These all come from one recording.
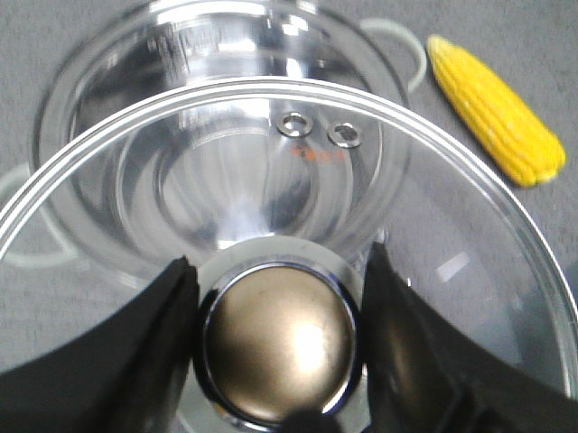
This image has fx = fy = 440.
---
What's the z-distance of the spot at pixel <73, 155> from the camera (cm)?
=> 16.7
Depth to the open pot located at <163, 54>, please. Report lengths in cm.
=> 34.0
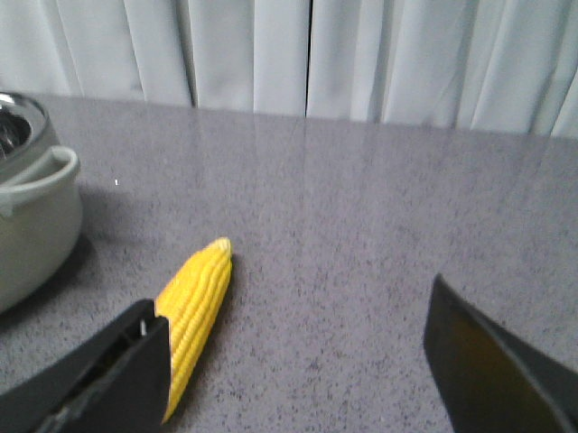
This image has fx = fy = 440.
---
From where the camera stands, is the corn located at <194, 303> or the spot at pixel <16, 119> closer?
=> corn located at <194, 303>
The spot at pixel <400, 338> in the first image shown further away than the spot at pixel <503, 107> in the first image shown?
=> No
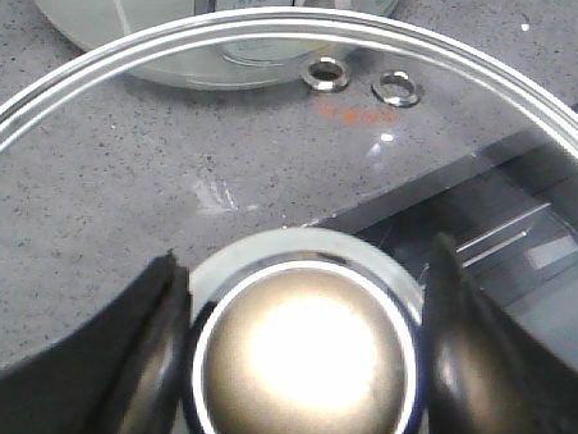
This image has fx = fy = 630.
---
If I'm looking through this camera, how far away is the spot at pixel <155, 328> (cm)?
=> 9.8
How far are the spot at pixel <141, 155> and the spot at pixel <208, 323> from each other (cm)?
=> 25.5
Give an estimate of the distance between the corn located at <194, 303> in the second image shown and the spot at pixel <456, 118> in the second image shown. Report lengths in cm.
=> 55.7
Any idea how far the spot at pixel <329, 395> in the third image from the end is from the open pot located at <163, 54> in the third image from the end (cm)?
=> 30.1
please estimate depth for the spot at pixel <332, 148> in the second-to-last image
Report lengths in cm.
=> 65.4
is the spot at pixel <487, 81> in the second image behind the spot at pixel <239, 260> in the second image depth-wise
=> Yes
